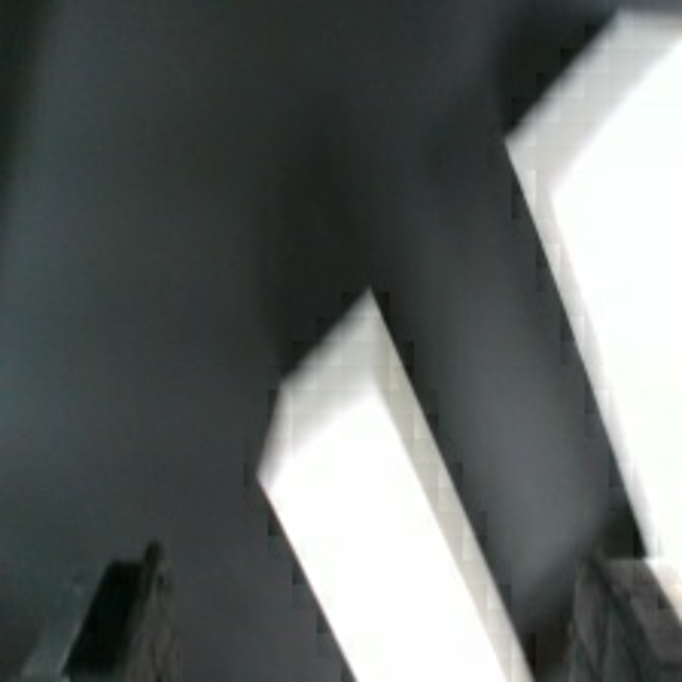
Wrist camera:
Figure out whether point [576, 108] or point [38, 513] is nearer the camera. point [576, 108]
How far off is point [488, 77] from whoever took this picture? In meters, please. Digits only. 0.117
What's nearer the camera in this picture, point [473, 336] or point [205, 576]? point [473, 336]
Let me know the depth of point [376, 47]. In meters, please. Digits only. 0.117
